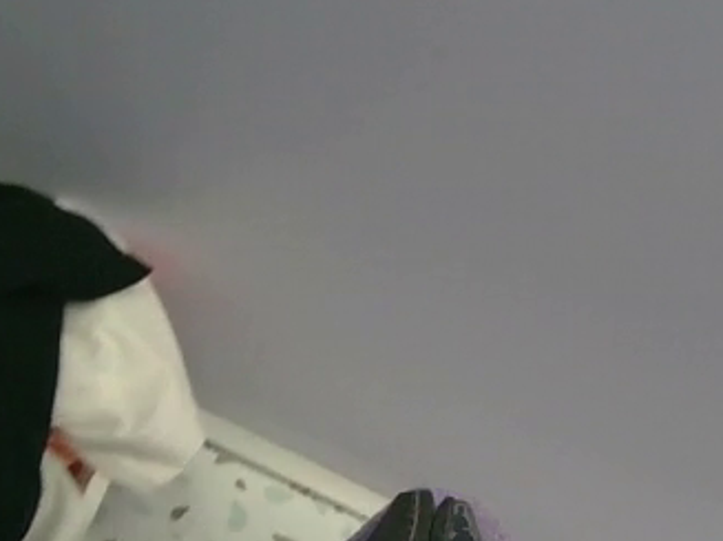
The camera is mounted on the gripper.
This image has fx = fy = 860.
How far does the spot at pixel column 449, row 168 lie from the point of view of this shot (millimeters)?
418 mm
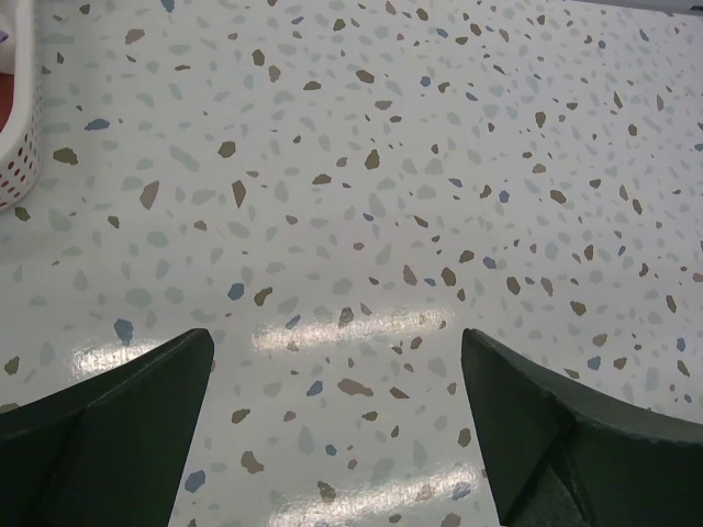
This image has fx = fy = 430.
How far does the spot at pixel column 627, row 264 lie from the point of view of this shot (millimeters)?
477 mm
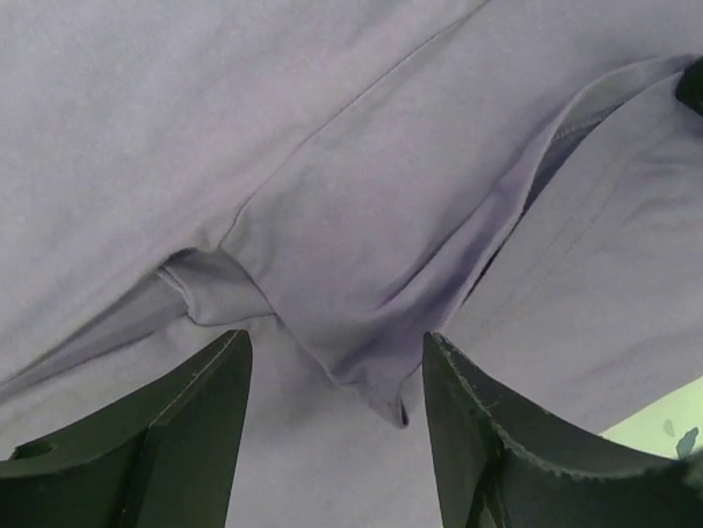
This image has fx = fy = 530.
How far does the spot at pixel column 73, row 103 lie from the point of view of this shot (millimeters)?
168 mm
